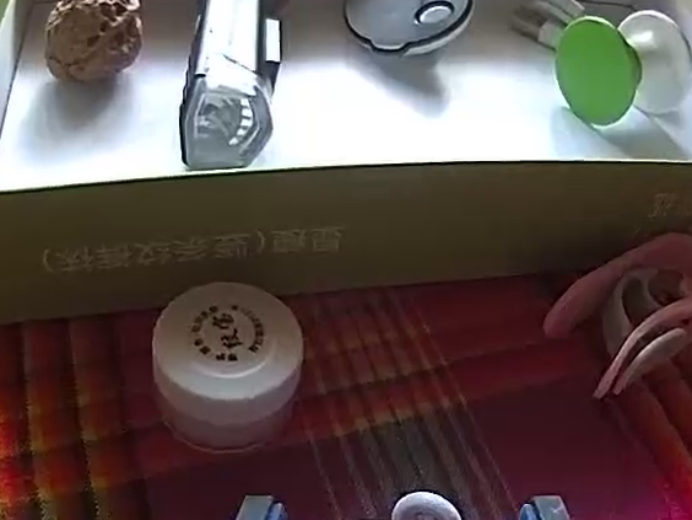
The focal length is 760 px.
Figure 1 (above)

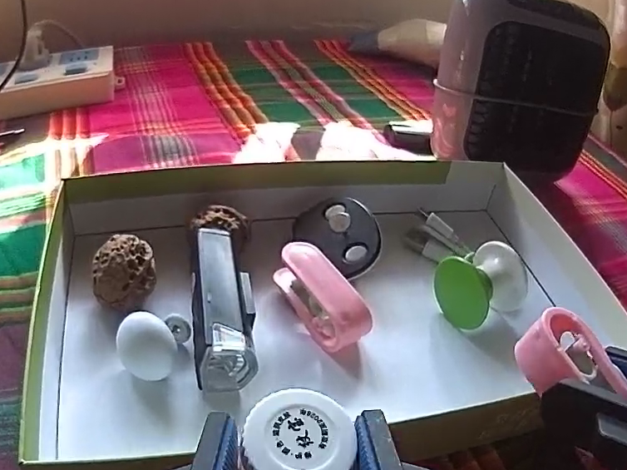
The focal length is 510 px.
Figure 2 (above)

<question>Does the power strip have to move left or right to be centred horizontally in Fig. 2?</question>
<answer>right</answer>
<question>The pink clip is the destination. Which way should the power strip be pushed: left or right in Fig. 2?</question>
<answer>right</answer>
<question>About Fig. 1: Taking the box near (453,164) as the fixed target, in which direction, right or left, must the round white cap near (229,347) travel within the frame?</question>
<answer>right</answer>
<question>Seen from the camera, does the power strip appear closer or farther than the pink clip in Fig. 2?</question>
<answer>farther</answer>
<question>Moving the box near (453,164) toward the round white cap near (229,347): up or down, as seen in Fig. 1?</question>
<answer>down</answer>
